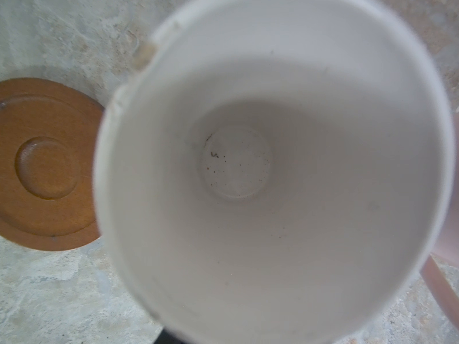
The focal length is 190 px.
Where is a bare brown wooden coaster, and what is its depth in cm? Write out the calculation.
Position in the image: (32, 165)
Endpoints: (30, 248), (35, 78)
Apparent size = √((35 - 30)² + (248 - 78)²) = 170 px
Real size ≈ 11.0 cm
Depth = focal length · real size / apparent size = 190 · 11.0 / 170 = 12.3 cm
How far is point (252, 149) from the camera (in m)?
0.143
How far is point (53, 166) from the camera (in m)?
0.136
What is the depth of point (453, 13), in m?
0.156
